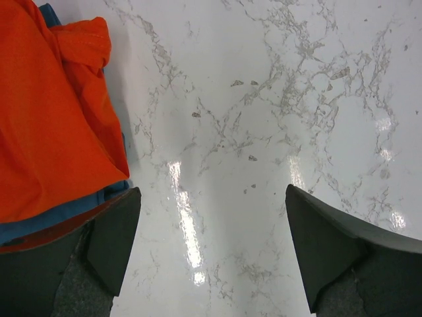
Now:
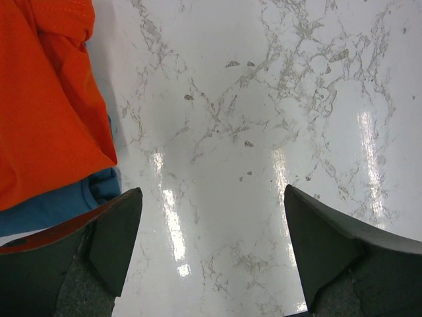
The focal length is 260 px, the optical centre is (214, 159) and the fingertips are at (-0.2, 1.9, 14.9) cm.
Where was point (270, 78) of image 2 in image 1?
[272, 96]
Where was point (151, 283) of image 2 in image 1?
[160, 289]
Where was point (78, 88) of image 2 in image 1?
[95, 110]
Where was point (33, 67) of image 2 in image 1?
[57, 92]
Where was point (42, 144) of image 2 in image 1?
[63, 159]
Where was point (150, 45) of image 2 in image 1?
[160, 67]
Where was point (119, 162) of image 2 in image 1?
[131, 175]
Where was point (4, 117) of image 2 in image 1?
[32, 136]
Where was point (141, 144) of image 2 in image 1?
[152, 158]
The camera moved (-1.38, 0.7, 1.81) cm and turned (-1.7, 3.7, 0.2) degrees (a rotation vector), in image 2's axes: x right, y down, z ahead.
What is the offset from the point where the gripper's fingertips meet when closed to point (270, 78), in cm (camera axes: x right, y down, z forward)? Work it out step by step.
Same point in image 1: (272, 96)
Lens distortion: small
Without the rotation = (272, 96) rotated by (1.7, -3.7, -0.2) degrees = (255, 88)
Disparity in x = 255 − 270 = -15 px
Pixels from centre = 255 − 214 = 41 px
Depth = (focal length × move right − pixels from centre × move ahead) / disparity = (260 × (-1.38) − 41 × 1.81) / (-15) = (-358.8 − 74.21) / (-15) = -433.01 / (-15) = 28.9 cm
Right of the camera = (x − centre x) × depth / focal length = (270 − 214) × 28.9 / 260 = 6.2 cm
Down from the camera = (y − centre y) × depth / focal length = (78 − 159) × 28.9 / 260 = -9.0 cm
Offset = (right, down, depth) − fingertips = (6.2, -9.0, 28.9) − (-0.2, 1.9, 14.9) = (6.4, -10.9, 14.0) cm
Is that point where the fingertips would close? no
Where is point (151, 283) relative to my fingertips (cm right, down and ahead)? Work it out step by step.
Same point in image 1: (160, 289)
Lens distortion: small
Without the rotation = (160, 289) rotated by (1.7, -3.7, -0.2) degrees = (144, 282)
Disparity in x = 144 − 151 = -7 px, too small to triangulate
Depth by eye ≈ 30.0 cm
Right of the camera ≈ -7.4 cm
Down from the camera ≈ 14.5 cm
Offset = (right, down, depth) − fingertips = (-7.4, 14.5, 30.0) − (-0.2, 1.9, 14.9) = (-7.2, 12.6, 15.1) cm
Is that point where the fingertips would close? no
